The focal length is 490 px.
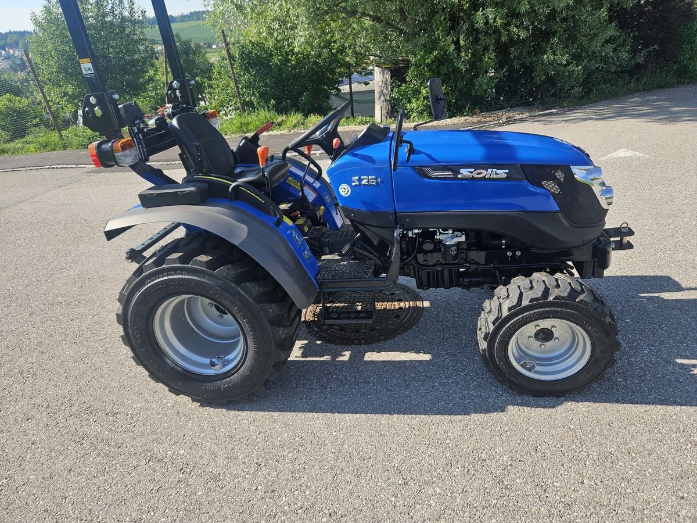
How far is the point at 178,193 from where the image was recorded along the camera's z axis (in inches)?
106

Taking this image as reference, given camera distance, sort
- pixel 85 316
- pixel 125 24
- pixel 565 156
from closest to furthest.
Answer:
pixel 565 156 → pixel 85 316 → pixel 125 24

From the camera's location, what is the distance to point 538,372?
266 cm

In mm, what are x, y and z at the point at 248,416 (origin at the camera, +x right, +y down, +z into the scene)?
(-550, 849, 2715)

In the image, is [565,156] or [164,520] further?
[565,156]

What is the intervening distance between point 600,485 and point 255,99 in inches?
525

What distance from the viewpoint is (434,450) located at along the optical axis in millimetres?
2367

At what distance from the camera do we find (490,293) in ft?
12.2

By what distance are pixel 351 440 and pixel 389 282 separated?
88cm

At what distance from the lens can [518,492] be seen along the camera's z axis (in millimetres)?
2105

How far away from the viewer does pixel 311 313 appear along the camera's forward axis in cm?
357

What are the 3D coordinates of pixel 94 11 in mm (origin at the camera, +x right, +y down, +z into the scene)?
(-9833, -9698, 19188)

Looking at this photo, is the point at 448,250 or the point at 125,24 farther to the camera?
the point at 125,24

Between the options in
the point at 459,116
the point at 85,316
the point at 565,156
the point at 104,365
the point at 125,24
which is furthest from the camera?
the point at 125,24

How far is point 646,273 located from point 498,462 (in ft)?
7.81

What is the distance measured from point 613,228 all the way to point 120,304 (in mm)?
2933

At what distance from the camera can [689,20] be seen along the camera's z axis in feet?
35.9

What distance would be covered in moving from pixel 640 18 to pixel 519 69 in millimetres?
3068

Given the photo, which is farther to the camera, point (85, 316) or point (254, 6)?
point (254, 6)

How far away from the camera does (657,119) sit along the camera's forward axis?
8.41 metres

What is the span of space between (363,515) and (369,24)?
11.0 metres

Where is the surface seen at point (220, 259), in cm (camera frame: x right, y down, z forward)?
(-69, -1, 268)

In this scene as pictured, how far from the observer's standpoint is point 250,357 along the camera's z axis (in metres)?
2.67
